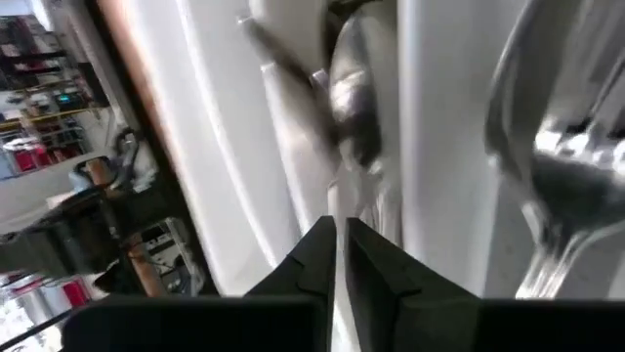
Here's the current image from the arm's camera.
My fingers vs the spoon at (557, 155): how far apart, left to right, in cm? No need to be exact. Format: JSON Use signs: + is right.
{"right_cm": 5}
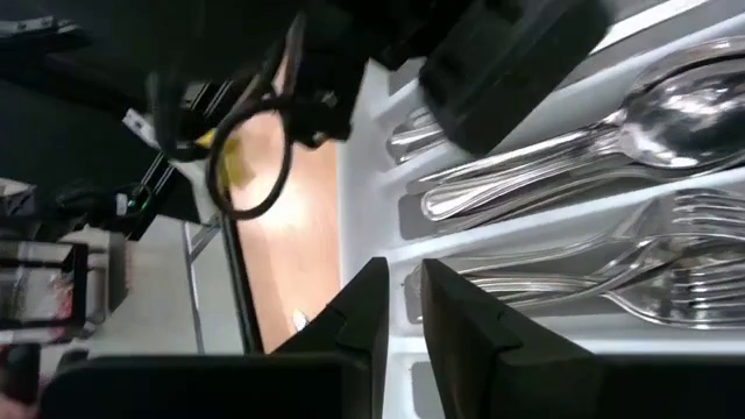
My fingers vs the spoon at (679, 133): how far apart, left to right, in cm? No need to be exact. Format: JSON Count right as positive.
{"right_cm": 11}
